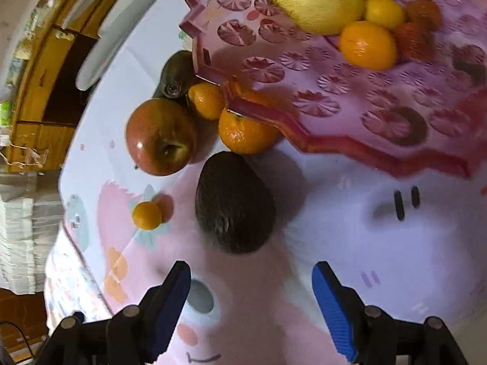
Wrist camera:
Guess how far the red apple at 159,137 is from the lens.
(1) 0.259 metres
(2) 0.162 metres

2

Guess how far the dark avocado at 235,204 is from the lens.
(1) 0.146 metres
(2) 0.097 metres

1

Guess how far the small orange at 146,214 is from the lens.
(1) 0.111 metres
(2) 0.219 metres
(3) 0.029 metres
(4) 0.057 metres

2

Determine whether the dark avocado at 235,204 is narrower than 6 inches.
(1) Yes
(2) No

1

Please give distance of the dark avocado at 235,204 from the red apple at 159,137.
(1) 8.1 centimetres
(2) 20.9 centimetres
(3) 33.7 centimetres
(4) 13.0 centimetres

1

